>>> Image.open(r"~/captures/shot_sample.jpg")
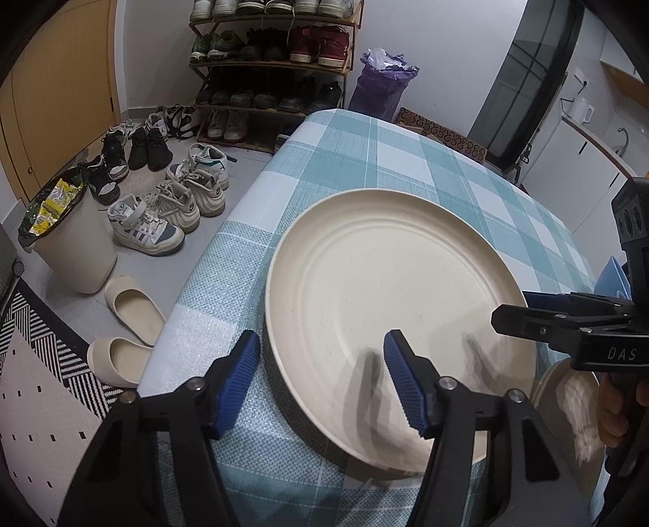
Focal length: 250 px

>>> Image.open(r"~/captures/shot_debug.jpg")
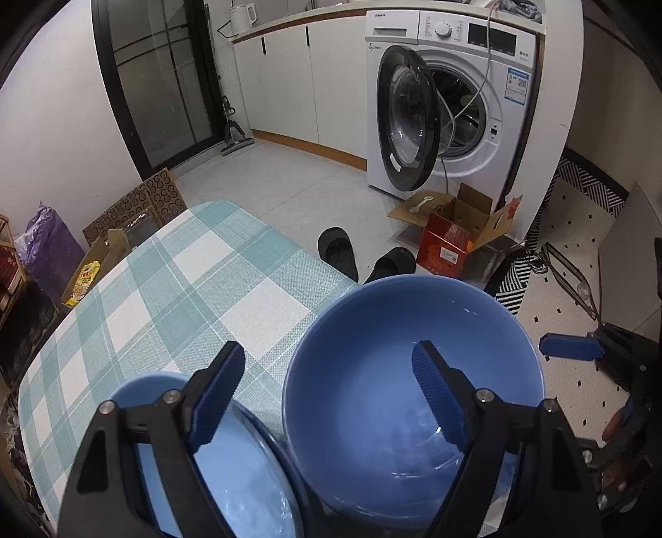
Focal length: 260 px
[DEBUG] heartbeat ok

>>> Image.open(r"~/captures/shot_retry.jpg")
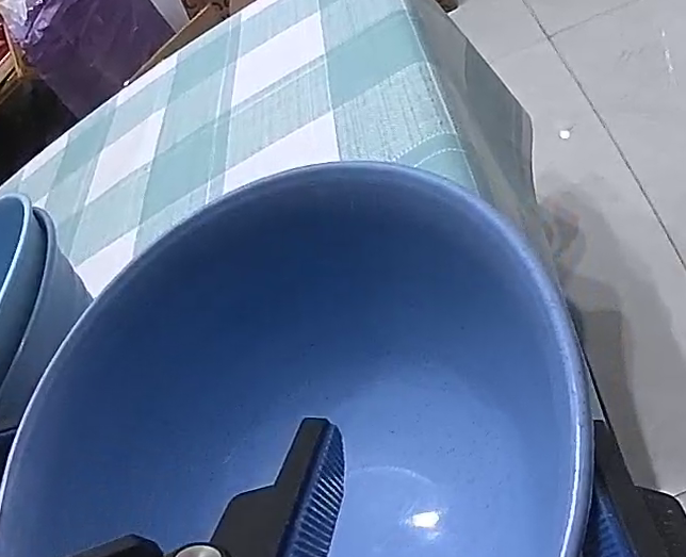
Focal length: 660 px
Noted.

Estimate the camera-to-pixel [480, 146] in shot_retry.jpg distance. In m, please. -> Around 0.329 m.
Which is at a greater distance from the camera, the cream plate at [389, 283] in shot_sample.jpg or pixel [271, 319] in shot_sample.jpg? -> That's the cream plate at [389, 283] in shot_sample.jpg.
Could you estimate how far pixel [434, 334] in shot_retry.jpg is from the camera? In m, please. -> Close to 0.172 m.
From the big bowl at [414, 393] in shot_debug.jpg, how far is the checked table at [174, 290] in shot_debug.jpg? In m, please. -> They're about 0.310 m apart.
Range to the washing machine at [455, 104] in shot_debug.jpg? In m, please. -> 0.825 m or so.
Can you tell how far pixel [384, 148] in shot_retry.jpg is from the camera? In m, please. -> The depth is 0.320 m.
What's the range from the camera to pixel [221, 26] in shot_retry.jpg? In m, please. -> The depth is 0.571 m.
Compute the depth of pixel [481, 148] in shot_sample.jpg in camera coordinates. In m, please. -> It's roughly 0.943 m from the lens.
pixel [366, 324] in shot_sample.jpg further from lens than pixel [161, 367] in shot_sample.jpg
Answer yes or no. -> yes
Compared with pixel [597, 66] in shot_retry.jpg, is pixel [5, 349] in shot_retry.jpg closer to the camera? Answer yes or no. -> yes
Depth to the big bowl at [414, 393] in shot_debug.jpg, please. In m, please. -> The big bowl at [414, 393] in shot_debug.jpg sits about 0.192 m away.
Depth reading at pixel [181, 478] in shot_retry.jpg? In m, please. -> Somewhere near 0.198 m.
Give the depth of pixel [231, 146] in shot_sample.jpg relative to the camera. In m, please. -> 1.007 m or so.
